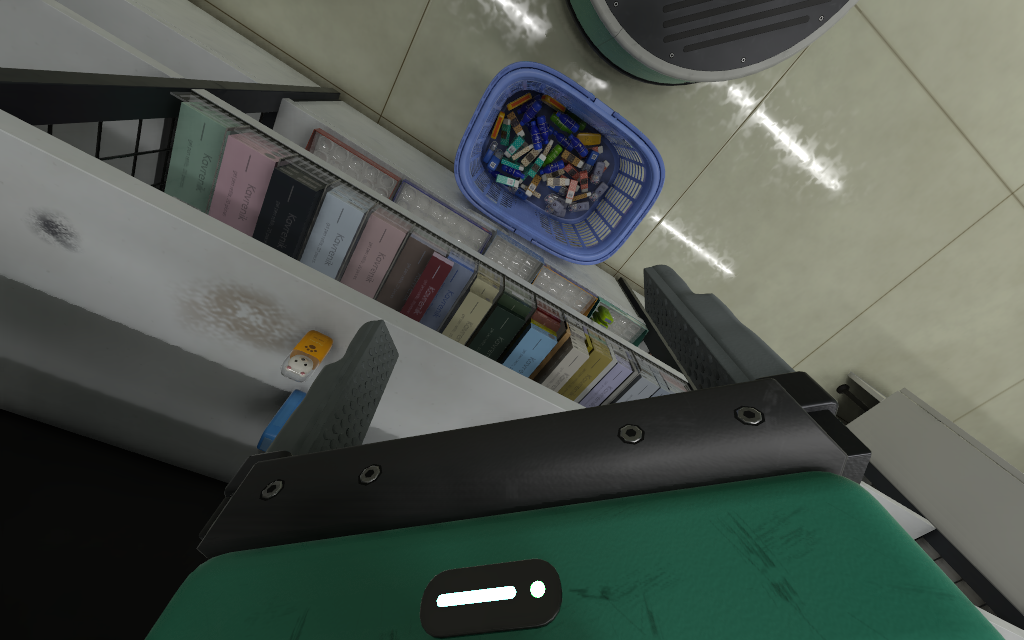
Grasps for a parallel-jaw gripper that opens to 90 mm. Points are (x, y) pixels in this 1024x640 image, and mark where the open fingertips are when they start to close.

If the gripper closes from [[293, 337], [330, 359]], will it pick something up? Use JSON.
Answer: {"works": true}

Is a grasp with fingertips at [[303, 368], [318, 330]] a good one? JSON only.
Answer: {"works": true}

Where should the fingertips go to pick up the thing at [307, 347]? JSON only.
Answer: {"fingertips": [[296, 331], [326, 368]]}

